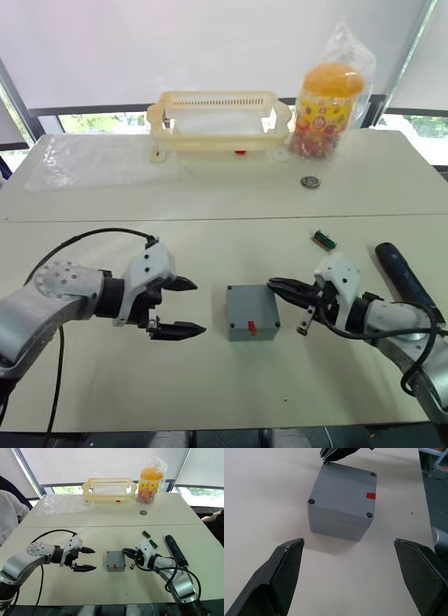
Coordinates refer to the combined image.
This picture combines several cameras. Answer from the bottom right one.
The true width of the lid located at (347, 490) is 7 cm.
